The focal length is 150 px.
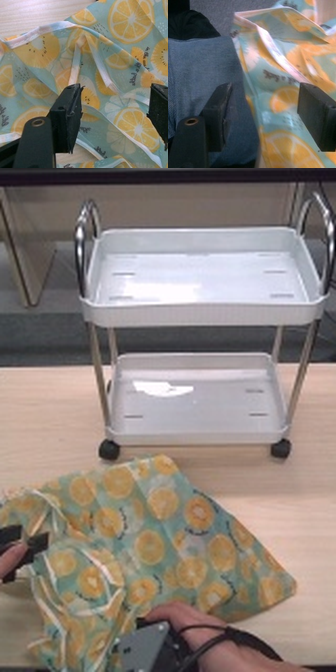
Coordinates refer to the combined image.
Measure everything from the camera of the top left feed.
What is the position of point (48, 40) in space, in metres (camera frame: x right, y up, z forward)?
(-0.029, 0.037, 0.133)

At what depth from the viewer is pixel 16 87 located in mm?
168

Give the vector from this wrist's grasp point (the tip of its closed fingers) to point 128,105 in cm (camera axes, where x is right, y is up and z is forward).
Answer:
(2.0, -1.4, 3.4)

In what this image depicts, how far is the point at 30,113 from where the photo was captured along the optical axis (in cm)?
15.9

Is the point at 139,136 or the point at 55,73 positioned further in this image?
the point at 55,73

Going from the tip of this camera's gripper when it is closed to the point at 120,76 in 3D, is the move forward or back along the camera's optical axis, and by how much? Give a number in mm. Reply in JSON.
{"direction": "forward", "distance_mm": 23}

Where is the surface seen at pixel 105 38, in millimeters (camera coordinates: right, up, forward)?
(18, 38, 127)

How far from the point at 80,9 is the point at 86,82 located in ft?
0.47

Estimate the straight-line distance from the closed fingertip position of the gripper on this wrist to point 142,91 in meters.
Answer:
0.05

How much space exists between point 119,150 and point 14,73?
13.2 cm

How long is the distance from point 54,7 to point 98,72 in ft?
0.48

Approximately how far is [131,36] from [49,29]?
7.8 centimetres

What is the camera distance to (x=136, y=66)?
12.5cm

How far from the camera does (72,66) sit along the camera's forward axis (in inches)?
6.08

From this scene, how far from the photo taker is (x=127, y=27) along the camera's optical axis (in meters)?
0.15

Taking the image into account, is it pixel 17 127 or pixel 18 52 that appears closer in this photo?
pixel 18 52

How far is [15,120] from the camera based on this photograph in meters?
0.16

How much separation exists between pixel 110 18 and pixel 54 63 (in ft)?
0.23

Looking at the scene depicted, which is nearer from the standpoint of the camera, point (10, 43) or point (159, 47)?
point (10, 43)

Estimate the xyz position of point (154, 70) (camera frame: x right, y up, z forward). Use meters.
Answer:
(0.076, 0.015, 0.154)

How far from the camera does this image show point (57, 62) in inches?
5.90

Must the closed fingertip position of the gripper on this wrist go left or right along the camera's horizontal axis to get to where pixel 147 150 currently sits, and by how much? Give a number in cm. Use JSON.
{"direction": "right", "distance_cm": 2.5}

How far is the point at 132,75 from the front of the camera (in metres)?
0.13

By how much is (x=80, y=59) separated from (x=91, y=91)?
3.5cm

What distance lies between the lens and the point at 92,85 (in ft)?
0.51
